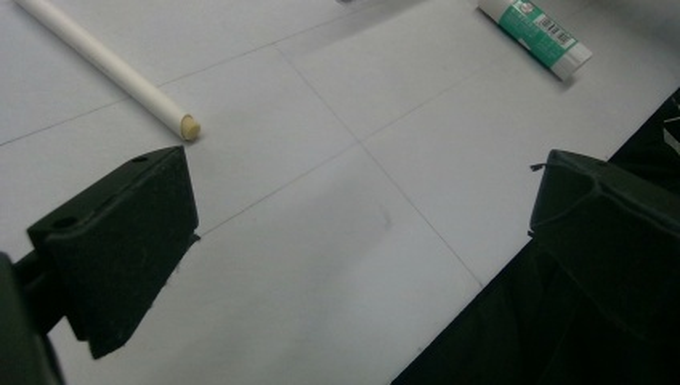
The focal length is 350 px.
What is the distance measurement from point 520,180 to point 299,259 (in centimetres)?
15.2

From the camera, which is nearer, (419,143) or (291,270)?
(291,270)

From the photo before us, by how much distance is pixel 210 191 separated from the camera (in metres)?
0.180

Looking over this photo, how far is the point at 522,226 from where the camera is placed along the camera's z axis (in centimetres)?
20.9

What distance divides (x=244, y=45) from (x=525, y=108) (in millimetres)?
203

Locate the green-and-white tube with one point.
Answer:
(536, 31)

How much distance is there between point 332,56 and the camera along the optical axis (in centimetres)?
23.8

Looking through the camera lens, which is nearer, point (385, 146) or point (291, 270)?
point (291, 270)

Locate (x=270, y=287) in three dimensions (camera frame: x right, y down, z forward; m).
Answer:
(-0.033, 0.045, 0.165)

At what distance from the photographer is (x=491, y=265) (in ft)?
0.638

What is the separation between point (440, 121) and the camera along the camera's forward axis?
0.232 meters

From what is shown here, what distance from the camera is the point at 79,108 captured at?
18.6 centimetres

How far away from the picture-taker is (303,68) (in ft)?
0.752

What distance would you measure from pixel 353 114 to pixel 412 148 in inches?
1.69

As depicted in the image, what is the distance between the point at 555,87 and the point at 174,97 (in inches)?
10.90

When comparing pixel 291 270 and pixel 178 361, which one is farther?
pixel 291 270

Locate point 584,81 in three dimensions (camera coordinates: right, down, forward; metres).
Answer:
(0.200, -0.091, 0.282)

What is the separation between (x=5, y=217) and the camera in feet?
0.512
